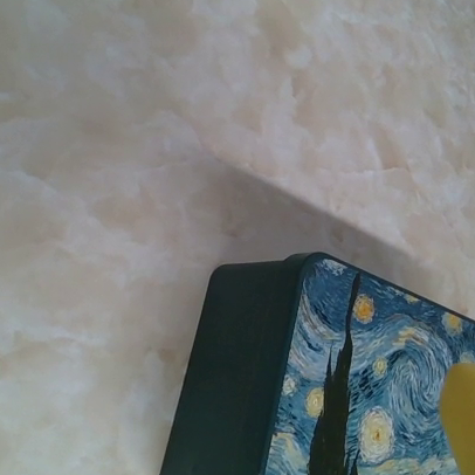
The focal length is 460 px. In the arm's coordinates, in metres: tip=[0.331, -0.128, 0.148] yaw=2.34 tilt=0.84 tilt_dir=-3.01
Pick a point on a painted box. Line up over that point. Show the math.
Painted box: at (319, 363)
Going straight down, the gripper lands at: (44, 337)
Gap right in the image: about 0.091 m
Gap up in the image: about -0.008 m
Image right, in the arm's axes = (cos(yaw), sin(yaw)) = (cos(2.34), sin(2.34)) = (-0.696, 0.718)
Image up, in the arm's axes = (-sin(yaw), cos(yaw)) = (-0.718, -0.696)
Move = gap right * image right + gap up * image up = 0.091 * (-0.696, 0.718) + (-0.008) * (-0.718, -0.696) = (-0.058, 0.071) m
Target = tip + move = (0.331, -0.128) + (-0.058, 0.071) = (0.273, -0.057) m
Length of the move = sqrt((-0.058)^2 + 0.071^2) = 0.092 m
Lined up before moving (within 0.02 m)? 0.092 >= 0.02, so no
